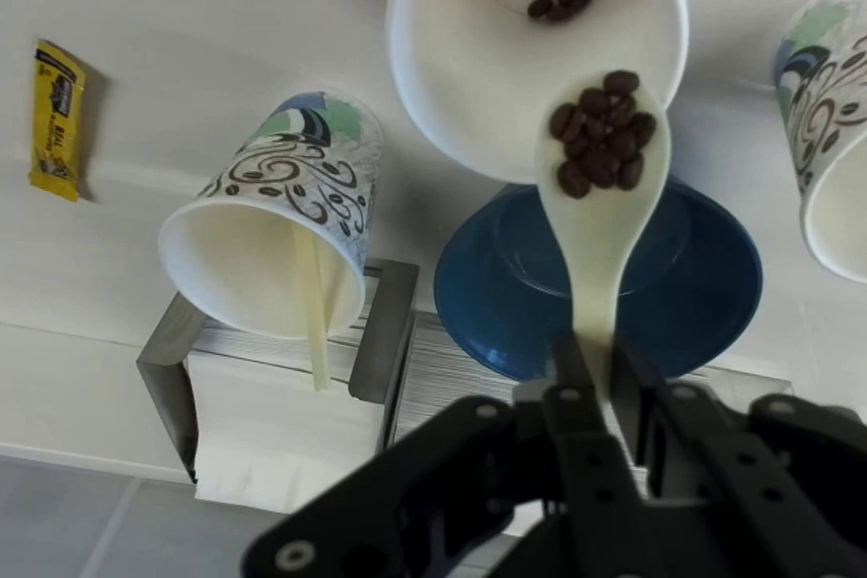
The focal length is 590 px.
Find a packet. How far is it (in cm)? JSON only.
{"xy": [55, 120], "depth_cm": 32.8}
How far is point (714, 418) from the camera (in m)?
0.116
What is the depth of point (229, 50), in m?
0.301
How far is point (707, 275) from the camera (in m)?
0.344
